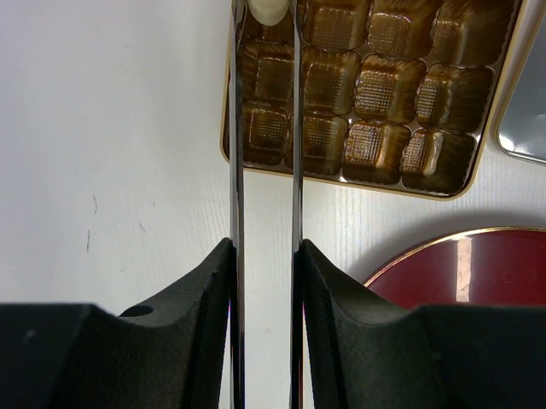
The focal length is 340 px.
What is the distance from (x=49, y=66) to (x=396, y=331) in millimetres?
376

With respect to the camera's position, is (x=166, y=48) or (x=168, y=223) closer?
(x=166, y=48)

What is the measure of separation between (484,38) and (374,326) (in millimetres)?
259

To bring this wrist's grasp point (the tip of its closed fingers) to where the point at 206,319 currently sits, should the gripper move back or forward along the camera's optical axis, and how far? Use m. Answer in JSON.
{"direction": "back", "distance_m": 0.074}

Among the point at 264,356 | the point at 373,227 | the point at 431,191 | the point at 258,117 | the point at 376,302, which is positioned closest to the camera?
the point at 376,302

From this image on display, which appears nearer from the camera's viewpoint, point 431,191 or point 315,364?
point 315,364

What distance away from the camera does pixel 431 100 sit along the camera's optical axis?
0.261 meters

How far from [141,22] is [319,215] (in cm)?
22.9

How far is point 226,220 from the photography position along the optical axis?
1.052 ft

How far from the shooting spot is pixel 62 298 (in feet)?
1.211

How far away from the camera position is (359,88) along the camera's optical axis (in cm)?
26.4

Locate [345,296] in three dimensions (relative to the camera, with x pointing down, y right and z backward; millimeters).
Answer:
(23, 18, -84)

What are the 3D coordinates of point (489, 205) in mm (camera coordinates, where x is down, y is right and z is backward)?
(0, 185, -285)

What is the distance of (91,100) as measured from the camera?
1.014ft

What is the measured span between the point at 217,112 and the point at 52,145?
0.171 m

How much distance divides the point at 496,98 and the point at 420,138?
6.3 centimetres

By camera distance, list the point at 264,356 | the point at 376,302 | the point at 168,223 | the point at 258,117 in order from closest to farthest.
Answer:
1. the point at 376,302
2. the point at 258,117
3. the point at 168,223
4. the point at 264,356

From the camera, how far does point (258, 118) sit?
28.3 centimetres

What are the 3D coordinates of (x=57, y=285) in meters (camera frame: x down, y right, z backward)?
(0.087, -0.239, -0.365)

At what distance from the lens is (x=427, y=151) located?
27.2 centimetres

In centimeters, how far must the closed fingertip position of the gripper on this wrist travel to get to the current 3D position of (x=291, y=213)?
16.3

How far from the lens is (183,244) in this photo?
33.3cm

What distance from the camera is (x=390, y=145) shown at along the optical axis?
10.63 inches

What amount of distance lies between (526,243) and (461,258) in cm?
5.3

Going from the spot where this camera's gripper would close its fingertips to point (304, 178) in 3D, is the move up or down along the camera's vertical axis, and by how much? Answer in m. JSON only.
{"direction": "up", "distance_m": 0.039}

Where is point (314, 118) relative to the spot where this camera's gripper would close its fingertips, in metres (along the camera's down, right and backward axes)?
(-0.091, 0.037, -0.127)

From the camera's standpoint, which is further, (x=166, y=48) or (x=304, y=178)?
(x=166, y=48)
